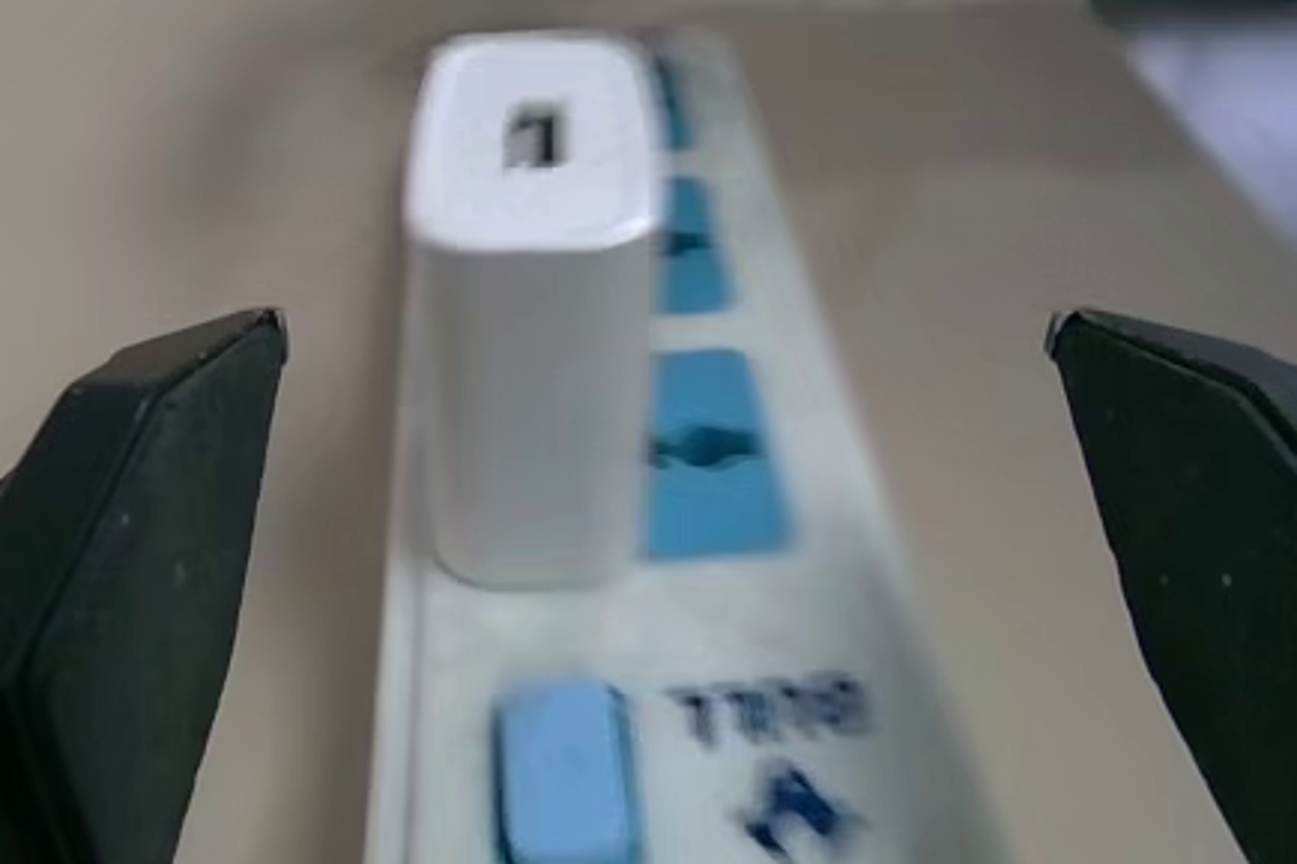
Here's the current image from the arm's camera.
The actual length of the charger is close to 6.4 cm.
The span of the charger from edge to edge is 2.4 cm.
